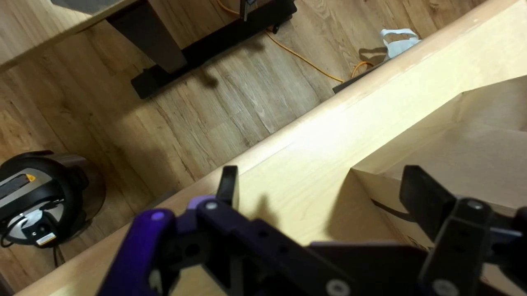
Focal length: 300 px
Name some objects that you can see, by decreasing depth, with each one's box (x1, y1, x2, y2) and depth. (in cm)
- white plastic bag: [380, 28, 421, 61], 105.4 cm
- black pressure cooker: [0, 150, 106, 248], 90.4 cm
- wooden desk: [19, 0, 527, 296], 45.3 cm
- wooden desk: [0, 0, 136, 72], 39.1 cm
- brown cardboard box: [352, 77, 527, 295], 29.7 cm

